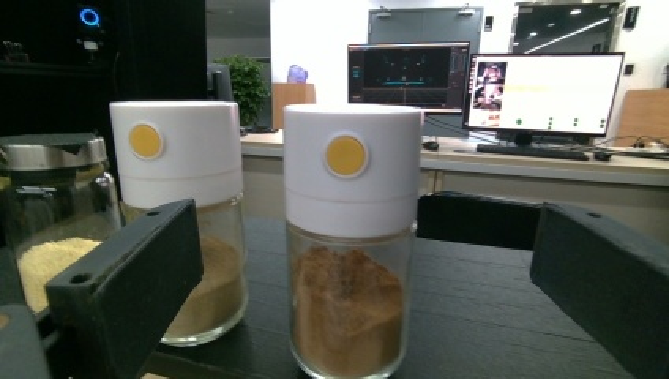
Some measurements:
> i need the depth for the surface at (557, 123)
I'd estimate 59.8 in.
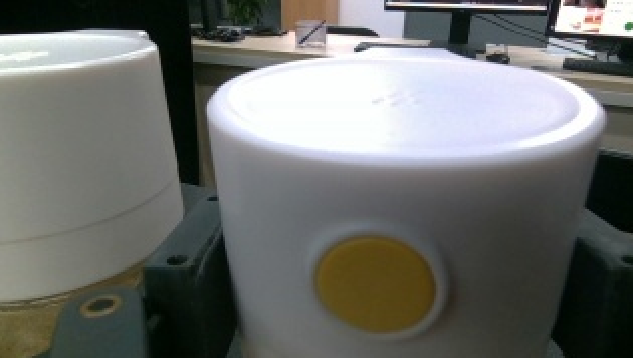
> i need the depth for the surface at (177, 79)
I'd estimate 53.9 in.
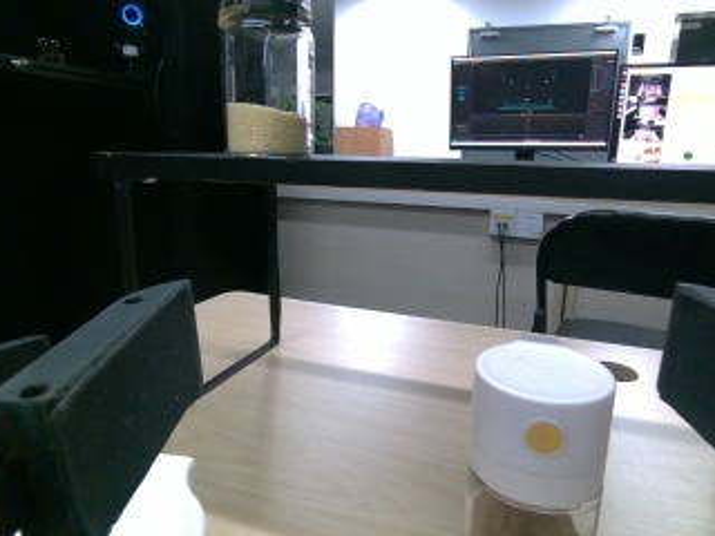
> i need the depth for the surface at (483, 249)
I'd estimate 63.7 in.
